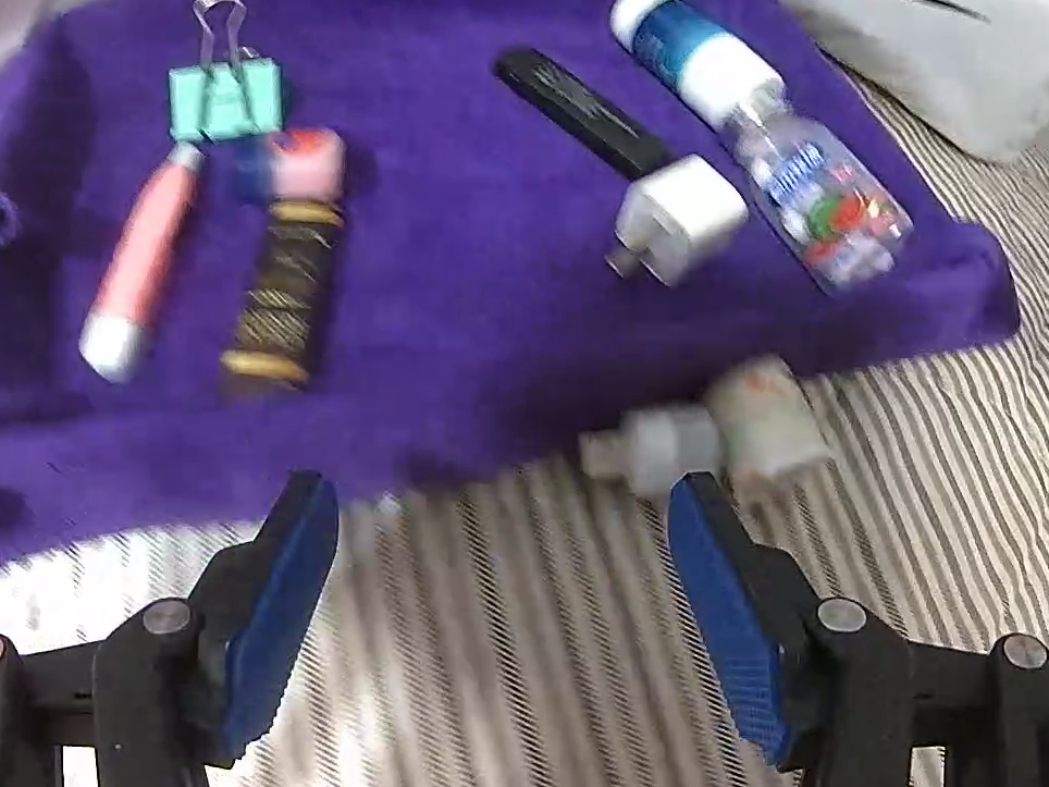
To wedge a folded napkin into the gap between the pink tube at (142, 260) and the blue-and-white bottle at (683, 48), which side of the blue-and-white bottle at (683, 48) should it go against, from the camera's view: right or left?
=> Left
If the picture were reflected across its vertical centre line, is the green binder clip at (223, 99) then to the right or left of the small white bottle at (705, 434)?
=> Right
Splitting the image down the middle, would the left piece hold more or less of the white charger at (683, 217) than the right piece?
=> Less
